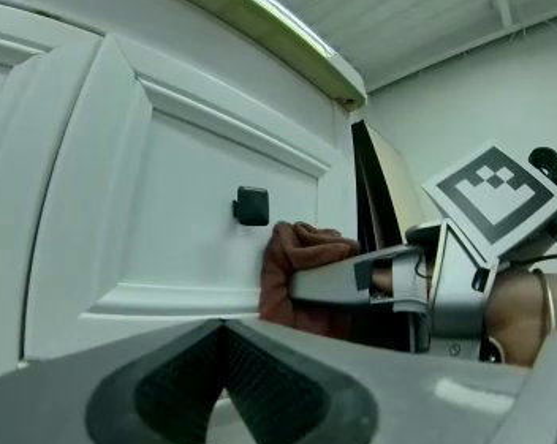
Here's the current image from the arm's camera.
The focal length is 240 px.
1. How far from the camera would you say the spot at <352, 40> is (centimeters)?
221.4
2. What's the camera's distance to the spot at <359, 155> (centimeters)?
195.3
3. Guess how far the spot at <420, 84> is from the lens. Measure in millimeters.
2411
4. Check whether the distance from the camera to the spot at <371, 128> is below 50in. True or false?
False
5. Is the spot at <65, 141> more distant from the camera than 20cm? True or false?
False
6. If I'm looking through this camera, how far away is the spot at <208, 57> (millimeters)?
185
